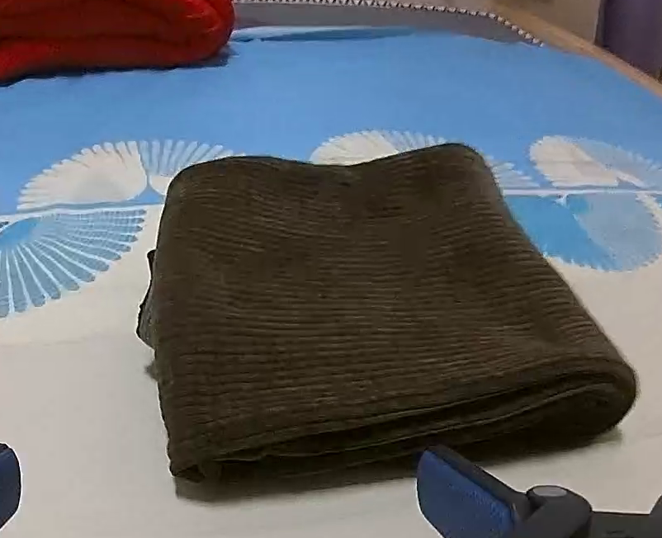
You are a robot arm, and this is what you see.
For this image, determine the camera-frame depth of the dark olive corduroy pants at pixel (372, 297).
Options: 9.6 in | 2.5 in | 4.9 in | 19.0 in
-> 19.0 in
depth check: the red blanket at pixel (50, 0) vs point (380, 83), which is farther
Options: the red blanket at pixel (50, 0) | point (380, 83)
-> point (380, 83)
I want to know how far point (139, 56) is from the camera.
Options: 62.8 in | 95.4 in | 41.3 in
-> 41.3 in
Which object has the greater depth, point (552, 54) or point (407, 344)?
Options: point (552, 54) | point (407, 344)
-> point (552, 54)
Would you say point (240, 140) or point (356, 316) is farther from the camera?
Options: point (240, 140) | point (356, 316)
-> point (240, 140)
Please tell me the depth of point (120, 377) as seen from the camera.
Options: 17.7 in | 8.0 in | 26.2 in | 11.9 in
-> 17.7 in
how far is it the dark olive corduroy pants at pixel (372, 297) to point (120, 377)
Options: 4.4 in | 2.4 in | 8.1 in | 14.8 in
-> 8.1 in
